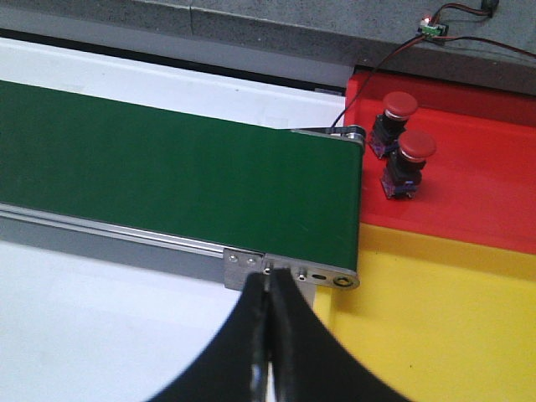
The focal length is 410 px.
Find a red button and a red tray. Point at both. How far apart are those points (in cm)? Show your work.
Red button: at (400, 104), depth ≈ 45.7 cm
Red tray: at (475, 197), depth ≈ 47.9 cm
Offset in the image plane ≈ 13.9 cm
Depth offset = 47.9 - 45.7 = 2.2 cm
Straight-line distance = √(offset in the image plane² + depth offset²) = √(13.9² + 2.2²) = 14.1 cm
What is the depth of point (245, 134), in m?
0.422
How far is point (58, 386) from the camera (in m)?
0.331
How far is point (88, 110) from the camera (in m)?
0.428
